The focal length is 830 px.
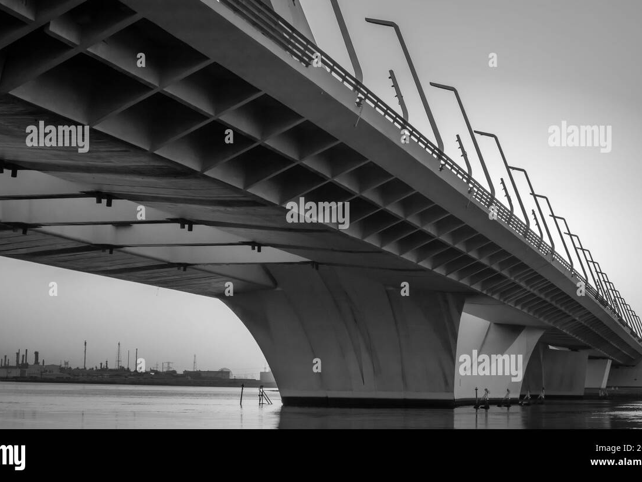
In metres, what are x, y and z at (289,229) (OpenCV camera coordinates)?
(-1.24, -0.46, 32.46)

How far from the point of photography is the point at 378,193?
2907 cm

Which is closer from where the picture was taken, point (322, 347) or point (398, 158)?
point (398, 158)

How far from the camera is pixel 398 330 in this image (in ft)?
171

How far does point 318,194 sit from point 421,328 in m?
25.7

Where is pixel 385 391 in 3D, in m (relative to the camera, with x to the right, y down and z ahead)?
(4.14, 9.68, 53.39)

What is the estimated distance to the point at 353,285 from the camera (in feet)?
161

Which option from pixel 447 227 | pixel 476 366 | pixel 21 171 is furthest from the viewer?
pixel 476 366

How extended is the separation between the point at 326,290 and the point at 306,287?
1245 mm

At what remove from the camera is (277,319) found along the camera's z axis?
176 ft

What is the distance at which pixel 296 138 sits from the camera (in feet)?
76.8

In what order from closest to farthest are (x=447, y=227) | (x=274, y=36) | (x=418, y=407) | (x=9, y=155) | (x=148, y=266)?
1. (x=274, y=36)
2. (x=9, y=155)
3. (x=447, y=227)
4. (x=148, y=266)
5. (x=418, y=407)

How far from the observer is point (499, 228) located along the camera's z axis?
3778 centimetres

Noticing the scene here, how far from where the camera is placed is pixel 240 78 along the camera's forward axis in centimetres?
1929

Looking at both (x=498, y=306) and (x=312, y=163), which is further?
(x=498, y=306)

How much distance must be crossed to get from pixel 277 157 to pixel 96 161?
5.17m

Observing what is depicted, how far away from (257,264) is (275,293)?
6.30 meters

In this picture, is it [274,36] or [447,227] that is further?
[447,227]

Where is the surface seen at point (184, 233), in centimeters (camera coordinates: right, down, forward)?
(-617, -34, 3751)

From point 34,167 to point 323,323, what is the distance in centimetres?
3066

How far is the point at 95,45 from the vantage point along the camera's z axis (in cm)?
1577

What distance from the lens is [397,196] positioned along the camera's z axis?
96.5 feet

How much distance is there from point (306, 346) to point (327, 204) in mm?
27286
